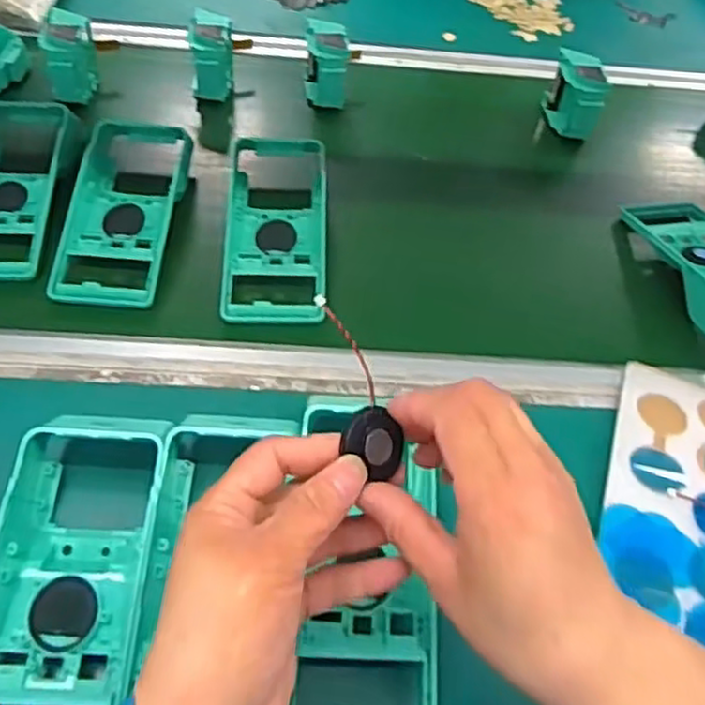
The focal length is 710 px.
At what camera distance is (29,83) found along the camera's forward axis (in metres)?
0.719

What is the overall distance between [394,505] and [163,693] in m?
0.107

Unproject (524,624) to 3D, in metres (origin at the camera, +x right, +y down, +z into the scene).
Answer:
(0.063, 0.094, 0.282)

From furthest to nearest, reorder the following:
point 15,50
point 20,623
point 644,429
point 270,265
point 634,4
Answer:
point 634,4 > point 15,50 > point 270,265 > point 644,429 > point 20,623

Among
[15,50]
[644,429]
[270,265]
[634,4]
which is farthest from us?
[634,4]

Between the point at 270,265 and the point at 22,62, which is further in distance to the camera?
the point at 22,62

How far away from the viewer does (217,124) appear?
0.728 meters

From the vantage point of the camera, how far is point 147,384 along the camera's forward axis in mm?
519

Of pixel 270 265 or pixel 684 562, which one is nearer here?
pixel 684 562

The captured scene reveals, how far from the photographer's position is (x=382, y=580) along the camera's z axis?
0.343 meters

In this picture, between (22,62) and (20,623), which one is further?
(22,62)

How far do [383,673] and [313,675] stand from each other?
0.124ft

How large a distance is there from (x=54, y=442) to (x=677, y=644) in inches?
14.18

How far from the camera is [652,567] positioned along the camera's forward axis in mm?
458

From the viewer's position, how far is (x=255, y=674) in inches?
10.93

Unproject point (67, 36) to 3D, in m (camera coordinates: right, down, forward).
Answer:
(-0.279, -0.312, 0.649)

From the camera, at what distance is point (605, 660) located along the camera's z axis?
0.915 ft

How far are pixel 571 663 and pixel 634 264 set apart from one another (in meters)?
0.437

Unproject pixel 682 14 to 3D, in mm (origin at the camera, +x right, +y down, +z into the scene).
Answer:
(467, -481, 921)

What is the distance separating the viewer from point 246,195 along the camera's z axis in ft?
2.072

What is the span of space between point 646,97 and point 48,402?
719mm

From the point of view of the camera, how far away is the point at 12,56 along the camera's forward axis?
0.694 meters

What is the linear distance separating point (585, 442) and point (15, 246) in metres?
0.464
